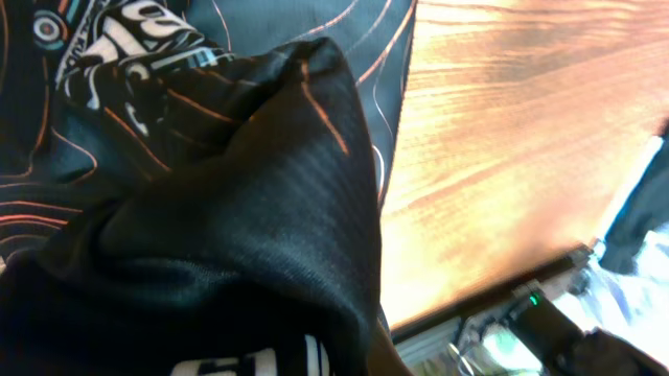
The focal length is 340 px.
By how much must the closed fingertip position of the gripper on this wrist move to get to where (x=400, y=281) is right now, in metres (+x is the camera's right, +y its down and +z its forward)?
(0.066, 0.059, 0.245)

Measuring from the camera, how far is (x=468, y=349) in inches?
17.57

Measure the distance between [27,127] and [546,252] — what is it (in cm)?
53.3

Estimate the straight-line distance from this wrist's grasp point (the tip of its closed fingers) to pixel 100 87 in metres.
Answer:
0.122

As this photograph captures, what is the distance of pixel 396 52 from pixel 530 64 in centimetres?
12.5

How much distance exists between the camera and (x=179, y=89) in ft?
0.462

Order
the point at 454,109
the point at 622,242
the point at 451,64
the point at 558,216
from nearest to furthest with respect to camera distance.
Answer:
the point at 451,64 → the point at 454,109 → the point at 558,216 → the point at 622,242

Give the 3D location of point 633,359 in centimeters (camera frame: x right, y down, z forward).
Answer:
(28.5, 16.3, 32.1)

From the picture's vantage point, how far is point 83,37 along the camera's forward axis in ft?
0.416

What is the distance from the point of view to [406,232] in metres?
0.303

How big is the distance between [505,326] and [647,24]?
0.345 m

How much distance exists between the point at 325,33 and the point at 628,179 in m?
0.480

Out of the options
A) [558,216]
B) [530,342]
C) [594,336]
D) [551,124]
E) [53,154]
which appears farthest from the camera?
[558,216]

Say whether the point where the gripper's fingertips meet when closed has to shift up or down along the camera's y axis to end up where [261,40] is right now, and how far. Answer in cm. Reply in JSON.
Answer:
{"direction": "up", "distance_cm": 10.5}

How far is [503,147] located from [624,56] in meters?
0.139

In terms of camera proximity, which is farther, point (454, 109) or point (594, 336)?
point (594, 336)

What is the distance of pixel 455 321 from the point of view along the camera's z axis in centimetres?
41.6

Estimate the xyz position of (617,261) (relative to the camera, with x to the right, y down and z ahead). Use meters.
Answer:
(0.438, 0.113, 0.523)

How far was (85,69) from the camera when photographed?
0.421 feet

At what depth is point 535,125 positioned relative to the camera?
11.82 inches

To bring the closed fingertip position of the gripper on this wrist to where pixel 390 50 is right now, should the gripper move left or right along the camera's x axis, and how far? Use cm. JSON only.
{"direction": "right", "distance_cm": 3.3}

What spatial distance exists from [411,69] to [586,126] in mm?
238

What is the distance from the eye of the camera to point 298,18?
167 millimetres

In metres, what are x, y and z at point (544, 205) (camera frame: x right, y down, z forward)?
(0.238, 0.019, 0.385)

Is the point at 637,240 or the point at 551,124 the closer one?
the point at 551,124

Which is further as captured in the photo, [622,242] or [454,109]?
[622,242]

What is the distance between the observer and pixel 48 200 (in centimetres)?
14.9
